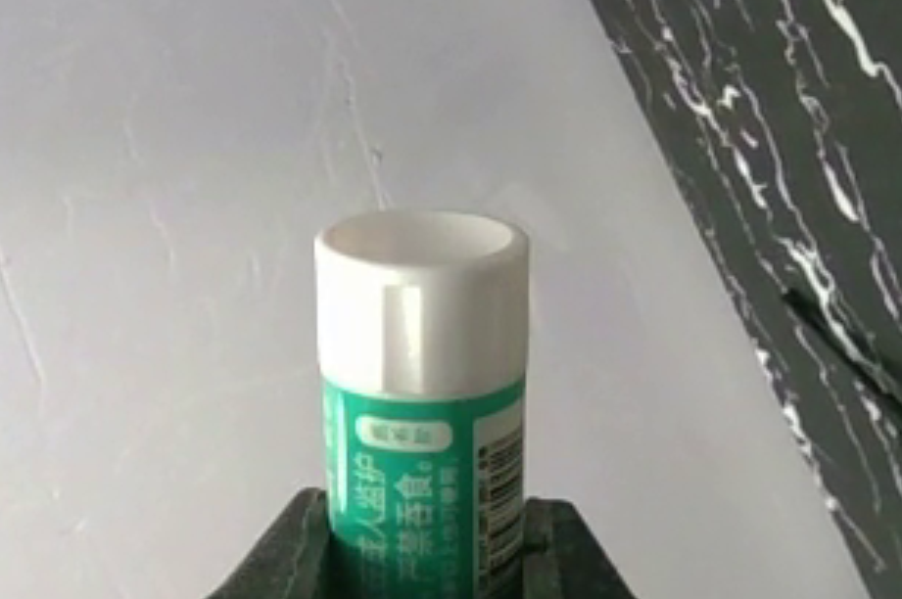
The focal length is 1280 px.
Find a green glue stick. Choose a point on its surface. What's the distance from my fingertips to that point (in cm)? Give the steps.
Where the fingertips would meet: pixel (437, 528), depth ≈ 14.9 cm
Green glue stick: pixel (421, 274), depth ≈ 10.9 cm
Forward = object depth - fingertip depth = 10.9 - 14.9 = -4.0 cm
Right of the fingertips ≈ 0.1 cm
Down from the fingertips ≈ -2.6 cm
Total distance = √(forward² + right² + down²) = √((-4.0)² + 0.1² + (-2.6)²) = 4.8 cm
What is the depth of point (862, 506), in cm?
62.6
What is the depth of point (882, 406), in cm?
54.5
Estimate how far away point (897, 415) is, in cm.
53.5
